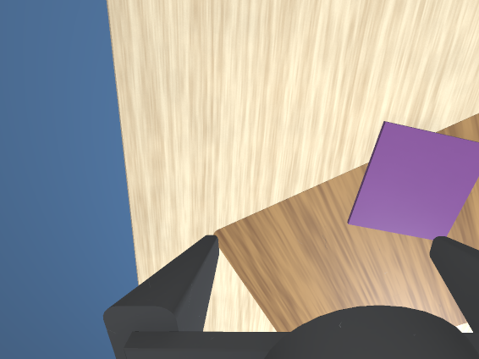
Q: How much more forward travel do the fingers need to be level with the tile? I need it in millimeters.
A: 138 millimeters ahead.
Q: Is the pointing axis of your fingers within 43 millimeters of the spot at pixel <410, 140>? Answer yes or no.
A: No
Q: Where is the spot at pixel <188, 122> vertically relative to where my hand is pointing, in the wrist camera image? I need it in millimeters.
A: 33 millimeters up in the wrist view.
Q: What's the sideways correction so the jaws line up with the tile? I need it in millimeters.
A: From here, 113 millimeters right.
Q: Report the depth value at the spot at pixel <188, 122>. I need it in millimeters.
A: Roughly 253 millimeters from the viewpoint.
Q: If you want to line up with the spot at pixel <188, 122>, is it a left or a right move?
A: For the spot at pixel <188, 122>, it's left.
